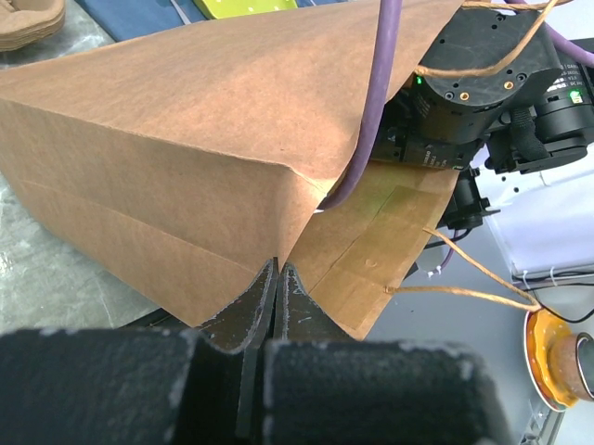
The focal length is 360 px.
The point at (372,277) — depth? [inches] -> It's about 9.8 inches away.
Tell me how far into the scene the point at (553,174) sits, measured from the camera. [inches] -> I'd estimate 17.9 inches.
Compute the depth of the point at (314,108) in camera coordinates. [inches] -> The point at (314,108) sits about 5.9 inches away.
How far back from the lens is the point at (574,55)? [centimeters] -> Around 23.9 centimeters.
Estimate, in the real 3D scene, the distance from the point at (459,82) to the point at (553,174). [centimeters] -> That's roughly 36.4 centimeters.
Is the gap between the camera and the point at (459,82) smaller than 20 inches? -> yep
